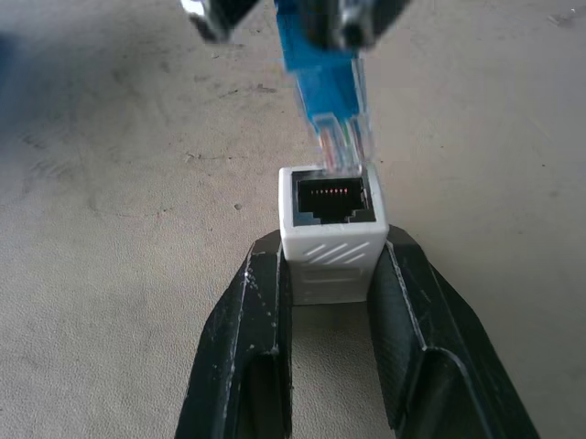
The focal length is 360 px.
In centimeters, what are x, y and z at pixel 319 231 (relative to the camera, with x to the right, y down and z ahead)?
(0.5, 0.2, 6.9)

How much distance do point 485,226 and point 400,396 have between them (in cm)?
6.0

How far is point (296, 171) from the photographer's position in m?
0.08

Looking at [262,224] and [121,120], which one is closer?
[262,224]

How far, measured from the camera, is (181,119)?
131mm

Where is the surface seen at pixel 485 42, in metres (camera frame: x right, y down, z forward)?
(0.078, -0.072, 0.145)

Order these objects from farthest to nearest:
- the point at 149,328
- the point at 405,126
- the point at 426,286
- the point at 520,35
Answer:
1. the point at 520,35
2. the point at 405,126
3. the point at 149,328
4. the point at 426,286

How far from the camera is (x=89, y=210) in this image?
0.367 ft

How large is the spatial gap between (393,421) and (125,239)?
8.4cm

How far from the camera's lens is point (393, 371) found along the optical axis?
0.07m

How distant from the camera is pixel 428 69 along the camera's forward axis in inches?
5.35

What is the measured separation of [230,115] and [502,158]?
0.09 m

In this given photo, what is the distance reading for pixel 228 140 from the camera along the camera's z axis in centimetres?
12.4

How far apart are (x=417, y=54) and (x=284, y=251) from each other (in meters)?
0.11

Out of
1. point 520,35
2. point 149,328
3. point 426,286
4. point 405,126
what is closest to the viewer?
point 426,286

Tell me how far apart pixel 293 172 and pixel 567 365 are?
7.7 cm

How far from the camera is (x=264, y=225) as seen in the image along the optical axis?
0.342 ft

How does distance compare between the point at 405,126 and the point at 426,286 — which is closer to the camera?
the point at 426,286

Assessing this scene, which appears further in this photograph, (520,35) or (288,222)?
(520,35)

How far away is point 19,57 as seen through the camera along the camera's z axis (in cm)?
15.5

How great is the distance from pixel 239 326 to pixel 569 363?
0.253 ft

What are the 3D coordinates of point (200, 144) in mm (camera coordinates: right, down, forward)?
(-32, -26, 124)

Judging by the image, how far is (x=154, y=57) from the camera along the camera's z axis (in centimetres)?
15.2
